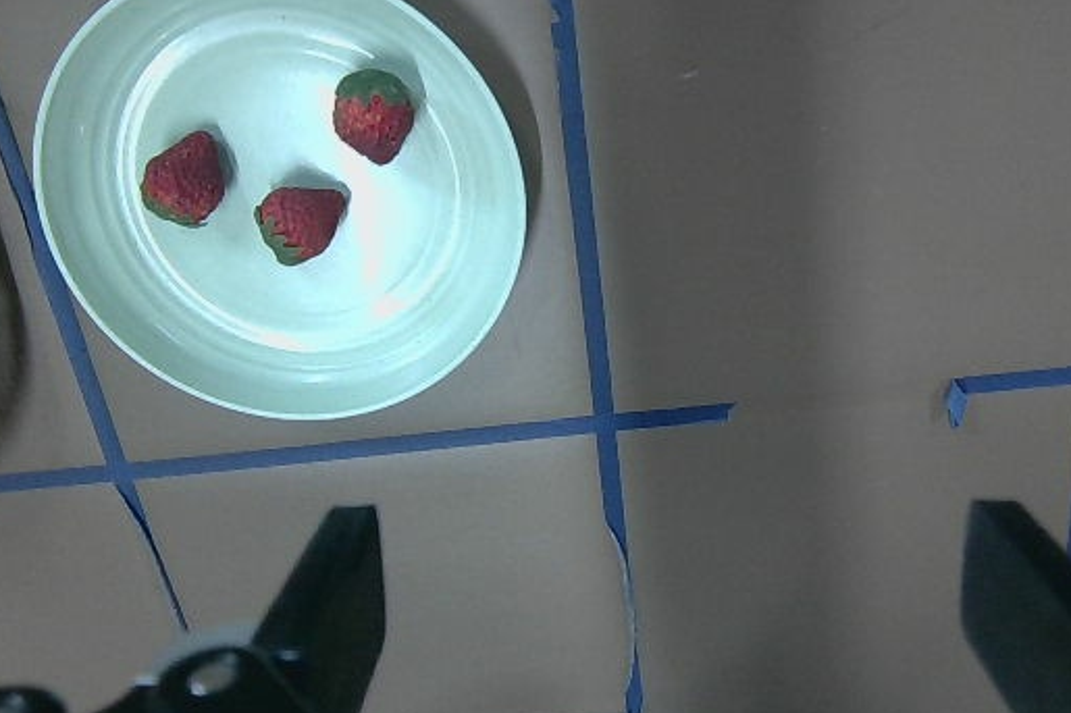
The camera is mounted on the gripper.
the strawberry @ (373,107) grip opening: 3.1 centimetres
